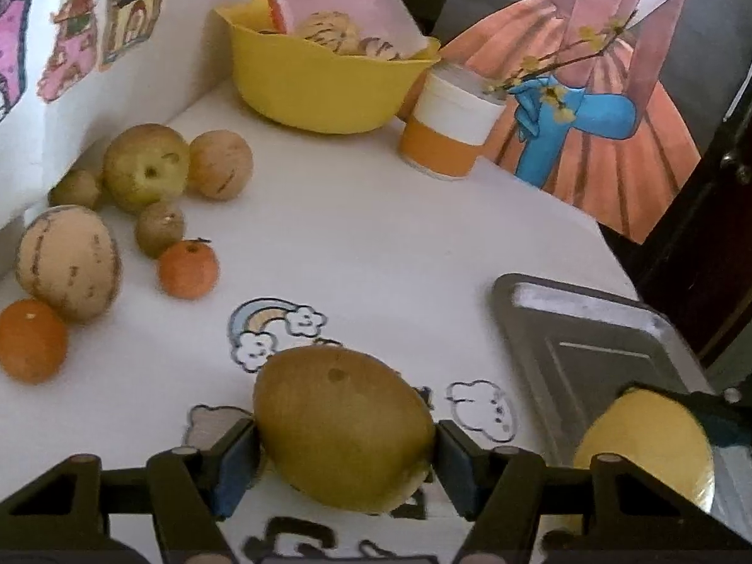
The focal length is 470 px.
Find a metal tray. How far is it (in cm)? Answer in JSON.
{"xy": [578, 345], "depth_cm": 30.6}
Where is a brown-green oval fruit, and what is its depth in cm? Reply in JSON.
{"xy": [347, 432], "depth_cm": 12.8}
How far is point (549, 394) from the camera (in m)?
0.237
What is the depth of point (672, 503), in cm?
6.6
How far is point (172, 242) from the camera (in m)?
0.224
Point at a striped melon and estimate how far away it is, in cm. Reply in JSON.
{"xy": [66, 259], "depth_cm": 15.7}
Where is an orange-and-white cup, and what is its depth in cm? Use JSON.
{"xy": [455, 114], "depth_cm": 39.8}
